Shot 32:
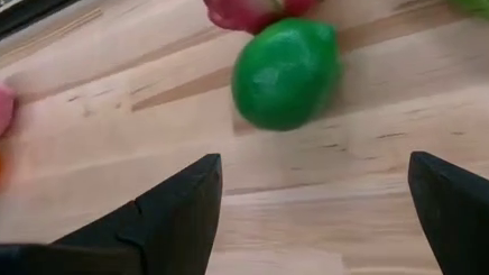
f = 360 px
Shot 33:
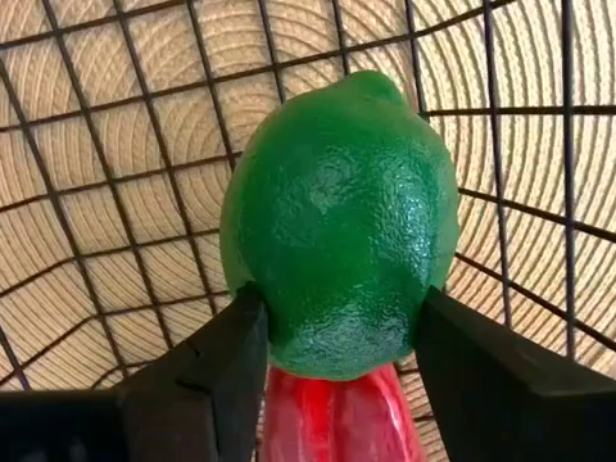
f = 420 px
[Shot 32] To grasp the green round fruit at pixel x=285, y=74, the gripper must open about 2.7 inches.
